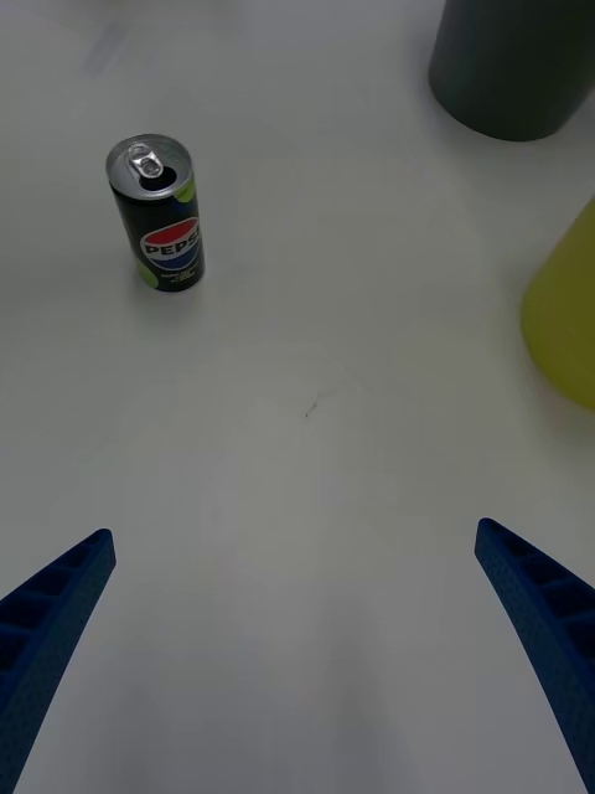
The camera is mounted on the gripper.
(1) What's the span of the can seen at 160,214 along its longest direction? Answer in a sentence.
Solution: The real-world length of the can seen at 160,214 comes to approximately 11.0cm.
